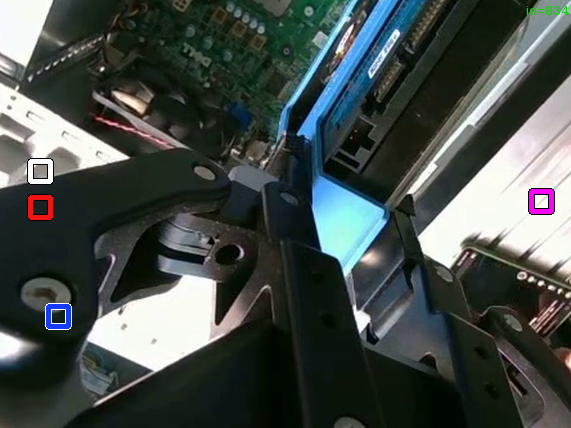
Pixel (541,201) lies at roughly 506 millimetres from the camera.
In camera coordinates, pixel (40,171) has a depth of 479 millimetres.
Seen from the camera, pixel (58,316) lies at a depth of 66 millimetres.
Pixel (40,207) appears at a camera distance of 81 millimetres.
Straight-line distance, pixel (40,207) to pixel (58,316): 23 millimetres.
